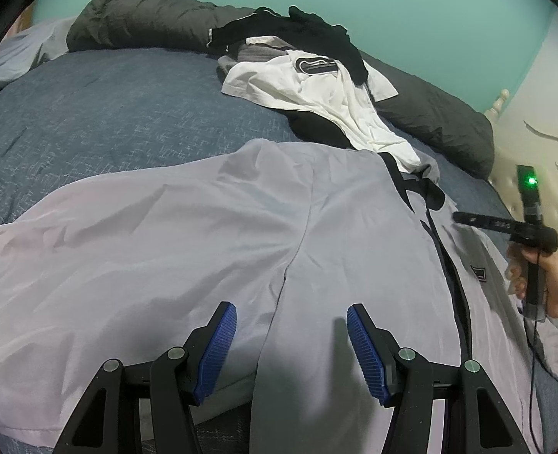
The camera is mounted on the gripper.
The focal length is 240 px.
> Find the depth of the pale grey jacket at (220, 227). A rough figure will do.
15 cm
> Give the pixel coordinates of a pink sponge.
not found
